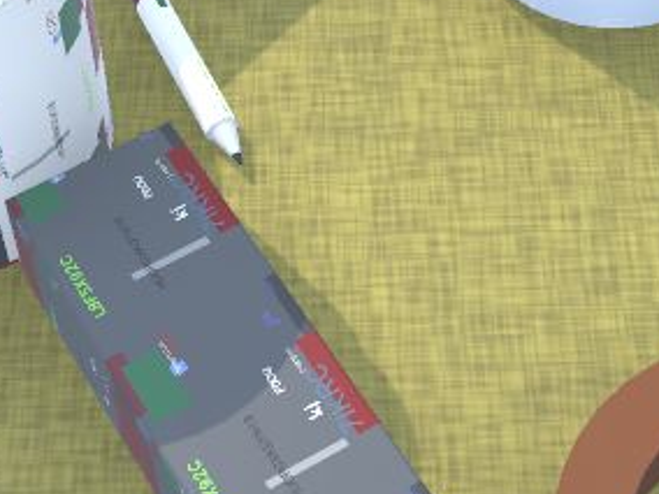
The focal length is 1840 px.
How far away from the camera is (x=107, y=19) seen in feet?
1.720

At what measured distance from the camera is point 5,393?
18.06 inches

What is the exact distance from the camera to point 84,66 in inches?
17.63

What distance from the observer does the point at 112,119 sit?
0.505m

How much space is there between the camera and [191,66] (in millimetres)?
503

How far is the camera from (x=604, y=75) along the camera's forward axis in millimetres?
512

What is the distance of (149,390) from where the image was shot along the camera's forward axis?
417 mm

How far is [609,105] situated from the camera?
19.92 inches
